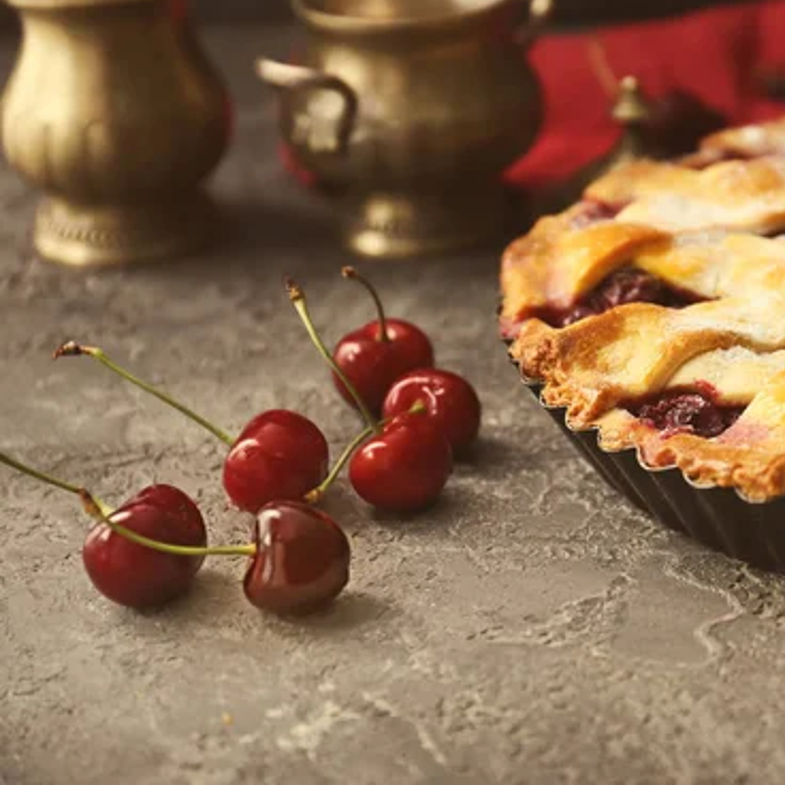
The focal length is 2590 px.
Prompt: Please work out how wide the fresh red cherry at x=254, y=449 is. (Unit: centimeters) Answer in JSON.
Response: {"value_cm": 2.2}

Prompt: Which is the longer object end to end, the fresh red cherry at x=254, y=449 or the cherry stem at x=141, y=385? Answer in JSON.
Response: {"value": "fresh red cherry"}

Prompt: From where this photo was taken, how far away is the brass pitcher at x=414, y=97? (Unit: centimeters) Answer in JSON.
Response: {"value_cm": 72.4}

